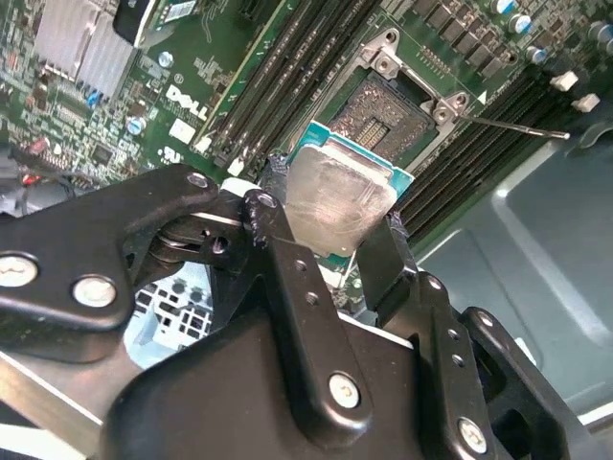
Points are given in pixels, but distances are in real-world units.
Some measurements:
direct distance point (405, 182)–point (458, 20):
11 cm.
direct distance point (561, 254)–point (75, 126):
29 cm.
direct distance point (598, 399)–point (514, 122):
15 cm.
camera range to point (75, 126):
23 cm.
viewer distance to point (514, 122):
23 cm.
point (561, 254) camera distance:
19 cm.
